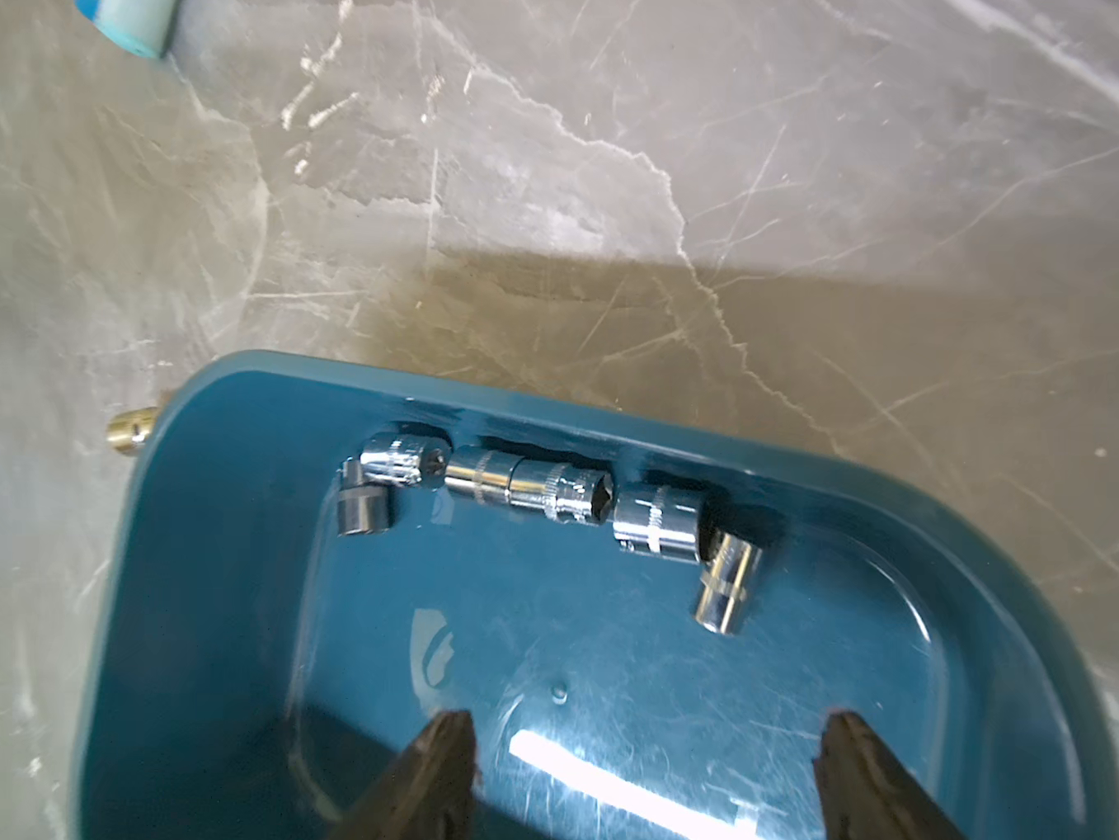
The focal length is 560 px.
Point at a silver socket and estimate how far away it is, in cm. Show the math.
Location: (660, 520)
Edge pixels: (613, 513), (709, 528)
Size in the image = √((709 − 613)² + (528 − 513)²) = 97 px
Actual size ≈ 2.7 cm
Depth = focal length × actual size ÷ size in the image = 560 × 2.7 ÷ 97 = 15.6 cm
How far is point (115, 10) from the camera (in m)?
0.267
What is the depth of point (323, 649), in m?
0.215
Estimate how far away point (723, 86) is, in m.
0.183
